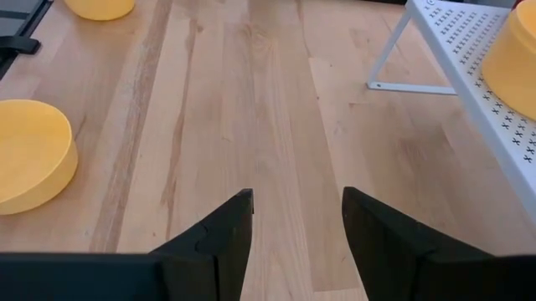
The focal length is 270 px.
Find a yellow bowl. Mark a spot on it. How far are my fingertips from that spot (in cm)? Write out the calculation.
Where the fingertips would meet: at (295, 198), depth ~ 10.9 cm
Yellow bowl: at (33, 155), depth ~ 28.6 cm
Forward = object depth - fingertip depth = 28.6 - 10.9 = 17.7 cm
Right of the fingertips ~ -26.1 cm
Down from the fingertips ~ -1.5 cm
Straight-line distance = sqrt(forward**2 + right**2 + down**2) = sqrt(17.7**2 + (-26.1)**2 + (-1.5)**2) = 31.6 cm
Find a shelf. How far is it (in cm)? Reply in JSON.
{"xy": [469, 63], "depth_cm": 26.6}
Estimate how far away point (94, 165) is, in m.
0.296
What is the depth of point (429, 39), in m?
0.293
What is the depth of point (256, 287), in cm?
25.2
